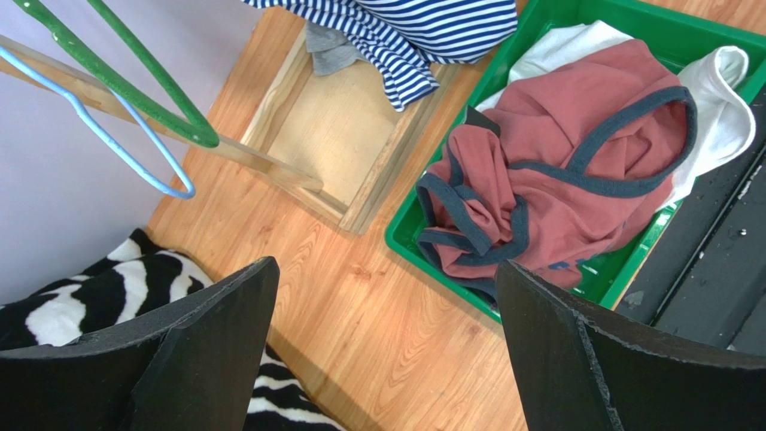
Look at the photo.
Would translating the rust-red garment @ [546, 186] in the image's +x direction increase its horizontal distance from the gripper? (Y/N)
Y

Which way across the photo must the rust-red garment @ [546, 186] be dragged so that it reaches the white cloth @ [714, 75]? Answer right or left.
right

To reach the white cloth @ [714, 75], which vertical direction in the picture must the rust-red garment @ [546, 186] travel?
up

